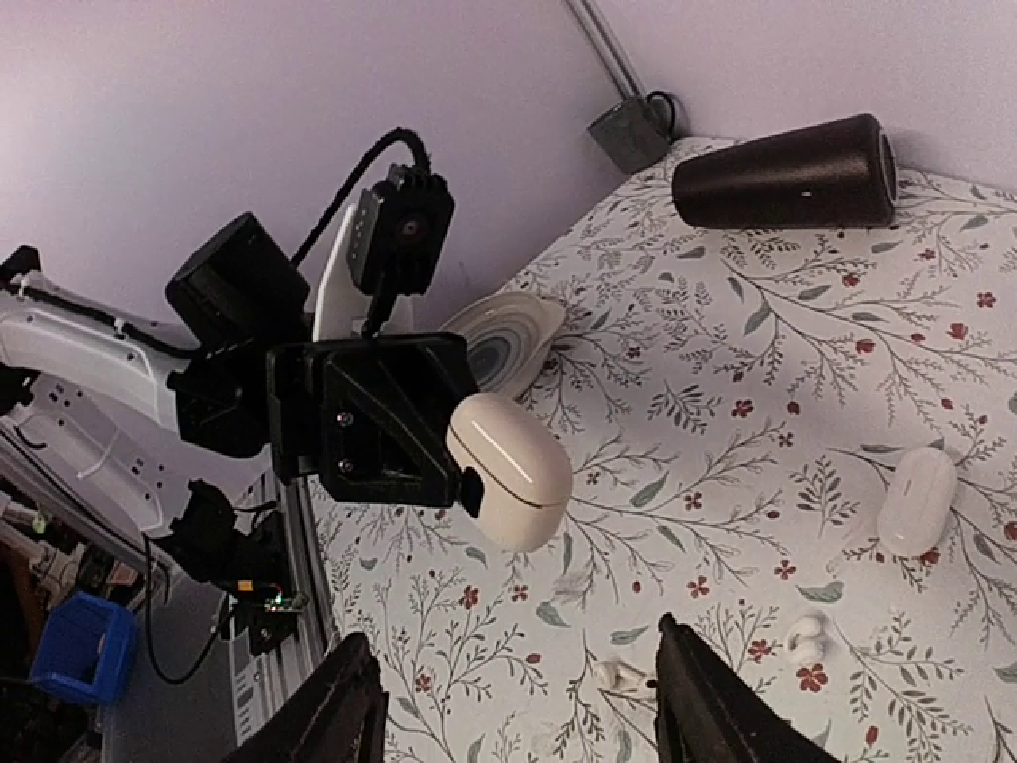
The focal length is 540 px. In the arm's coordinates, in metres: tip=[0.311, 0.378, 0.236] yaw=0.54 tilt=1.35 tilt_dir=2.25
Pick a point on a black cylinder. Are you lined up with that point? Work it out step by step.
Black cylinder: at (823, 175)
Going straight down, the gripper lands at: (745, 759)
Gap right in the image ≈ 0.207 m
Gap up in the image ≈ 0.340 m
Image right, in the arm's axes = (cos(yaw), sin(yaw)) = (cos(0.54), sin(0.54)) = (0.858, 0.514)
Image up, in the arm's axes = (-sin(yaw), cos(yaw)) = (-0.514, 0.858)
Move = gap right × image right + gap up × image up = 0.207 × (0.858, 0.514) + 0.340 × (-0.514, 0.858) = (0.003, 0.398) m
New position = tip + move = (0.311, 0.378) + (0.003, 0.398) = (0.314, 0.776) m
Distance to move = √(0.003² + 0.398²) = 0.398 m
Lined up (within 0.02 m)? 0.398 ≥ 0.02, so no
